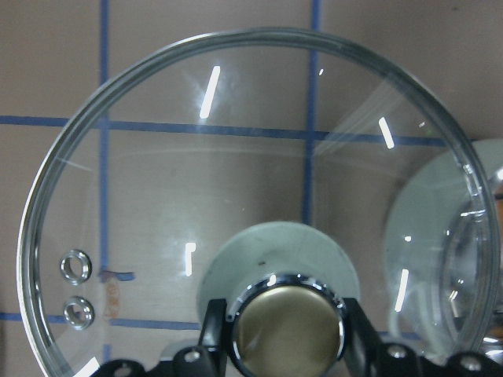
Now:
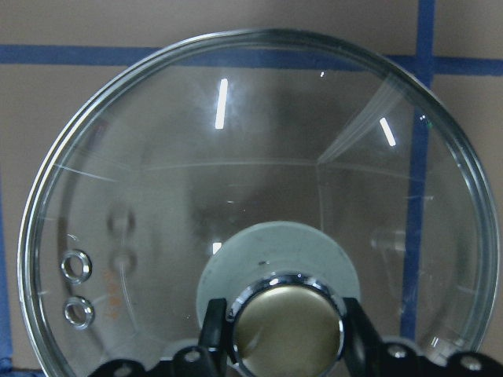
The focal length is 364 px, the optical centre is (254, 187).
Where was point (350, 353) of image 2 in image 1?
on the gripper
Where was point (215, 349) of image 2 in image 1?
on the gripper
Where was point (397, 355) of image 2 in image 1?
on the gripper
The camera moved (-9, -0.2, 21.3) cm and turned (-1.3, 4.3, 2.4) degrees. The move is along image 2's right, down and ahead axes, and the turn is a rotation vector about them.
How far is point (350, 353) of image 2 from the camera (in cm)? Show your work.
Same point in image 1: it moves with the camera, so can't triangulate
Depth ≈ 13.7 cm
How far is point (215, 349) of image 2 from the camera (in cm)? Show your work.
Same point in image 1: it moves with the camera, so can't triangulate
Depth ≈ 11.9 cm
